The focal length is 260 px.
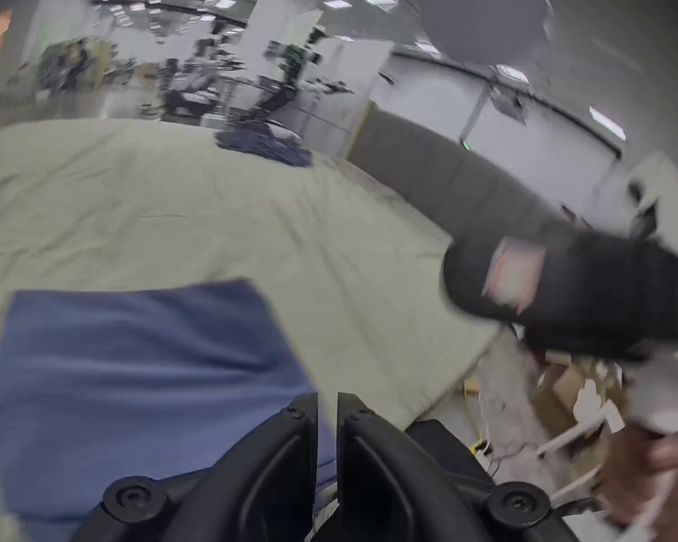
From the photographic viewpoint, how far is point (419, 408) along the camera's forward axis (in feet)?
0.821

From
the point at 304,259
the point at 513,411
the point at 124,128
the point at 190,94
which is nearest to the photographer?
the point at 304,259

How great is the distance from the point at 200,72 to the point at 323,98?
6.101ft

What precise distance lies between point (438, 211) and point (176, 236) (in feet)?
3.319

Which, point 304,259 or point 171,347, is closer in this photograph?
point 171,347

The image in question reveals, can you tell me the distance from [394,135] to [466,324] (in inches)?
40.88

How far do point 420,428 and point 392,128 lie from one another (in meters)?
1.293

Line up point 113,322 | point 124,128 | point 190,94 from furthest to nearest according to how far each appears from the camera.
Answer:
1. point 190,94
2. point 124,128
3. point 113,322

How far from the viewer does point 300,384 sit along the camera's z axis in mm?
212

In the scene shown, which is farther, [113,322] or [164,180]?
[164,180]

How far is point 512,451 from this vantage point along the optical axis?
881mm

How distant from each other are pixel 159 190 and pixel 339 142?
2917 millimetres

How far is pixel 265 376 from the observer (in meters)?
0.202

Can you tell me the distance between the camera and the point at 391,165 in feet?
3.927

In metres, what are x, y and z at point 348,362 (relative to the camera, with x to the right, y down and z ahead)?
(0.010, 0.094, 0.259)

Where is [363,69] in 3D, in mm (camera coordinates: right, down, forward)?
(299, -2363, 2494)

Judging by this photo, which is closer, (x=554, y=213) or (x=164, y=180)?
(x=164, y=180)

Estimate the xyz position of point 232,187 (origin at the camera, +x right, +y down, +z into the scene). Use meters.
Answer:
(-0.206, -0.164, 0.469)

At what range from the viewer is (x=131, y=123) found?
1.970ft

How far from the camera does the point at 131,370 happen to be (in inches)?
5.60

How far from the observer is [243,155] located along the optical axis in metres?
0.694

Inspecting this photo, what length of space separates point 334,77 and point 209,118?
169.1 centimetres

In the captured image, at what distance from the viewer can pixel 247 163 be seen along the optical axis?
0.641 meters
